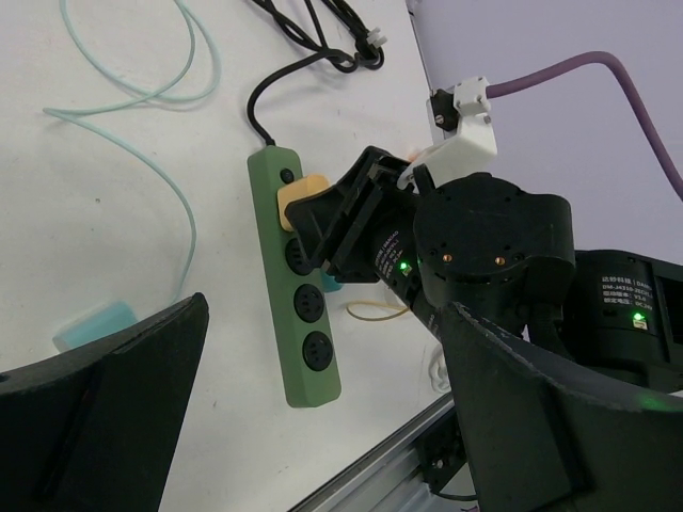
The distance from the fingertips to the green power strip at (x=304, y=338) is 23.9 cm.
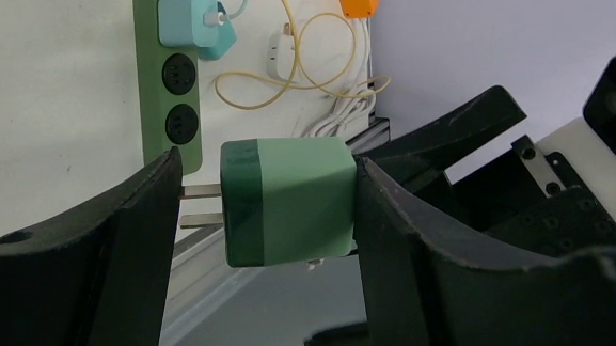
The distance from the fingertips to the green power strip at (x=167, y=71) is 23.4 cm.
